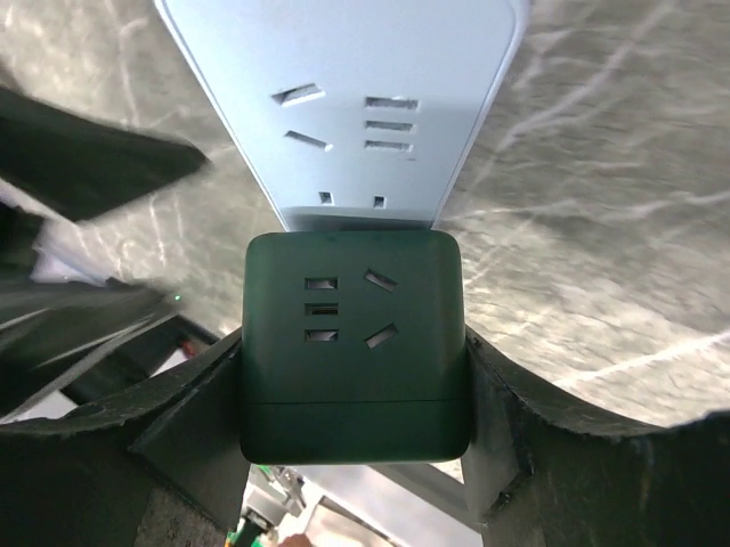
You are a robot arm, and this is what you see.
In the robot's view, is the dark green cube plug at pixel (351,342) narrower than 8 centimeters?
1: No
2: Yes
2
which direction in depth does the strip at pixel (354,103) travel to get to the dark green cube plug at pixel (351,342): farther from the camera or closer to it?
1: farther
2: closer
1
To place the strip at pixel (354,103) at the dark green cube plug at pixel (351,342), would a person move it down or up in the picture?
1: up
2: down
2
